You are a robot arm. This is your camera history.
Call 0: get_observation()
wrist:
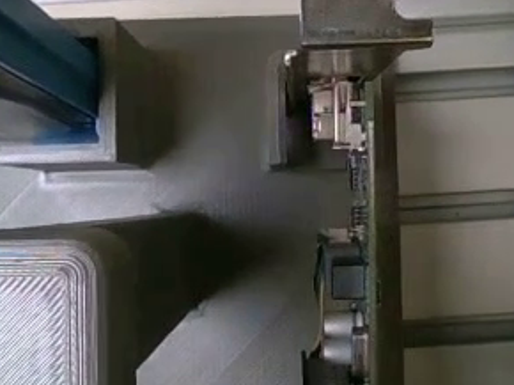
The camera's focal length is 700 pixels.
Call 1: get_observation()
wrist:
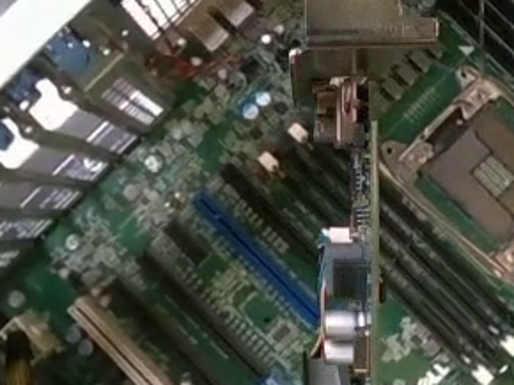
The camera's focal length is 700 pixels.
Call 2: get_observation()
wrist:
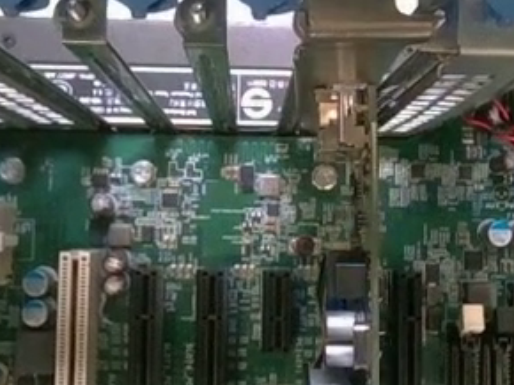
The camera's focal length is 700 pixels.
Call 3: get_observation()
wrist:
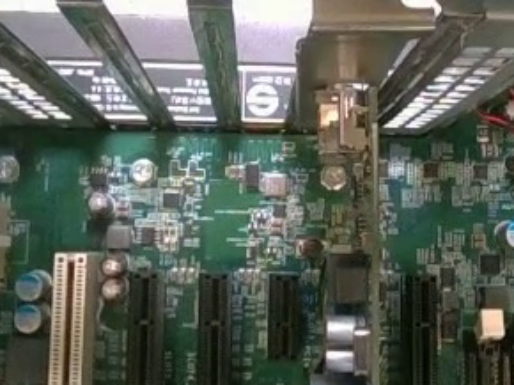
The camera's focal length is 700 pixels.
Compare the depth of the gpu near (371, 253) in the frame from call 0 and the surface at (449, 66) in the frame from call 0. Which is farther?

surface at (449, 66) in the frame from call 0

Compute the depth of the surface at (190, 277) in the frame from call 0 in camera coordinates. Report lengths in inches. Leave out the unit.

8.2

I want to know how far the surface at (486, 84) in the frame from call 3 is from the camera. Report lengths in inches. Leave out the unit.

5.8

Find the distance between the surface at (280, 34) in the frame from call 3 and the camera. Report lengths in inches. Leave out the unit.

4.9

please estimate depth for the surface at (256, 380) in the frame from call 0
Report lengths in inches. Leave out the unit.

8.6

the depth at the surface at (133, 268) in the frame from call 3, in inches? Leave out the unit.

8.4

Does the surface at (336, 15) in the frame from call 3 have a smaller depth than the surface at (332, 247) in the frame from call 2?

yep

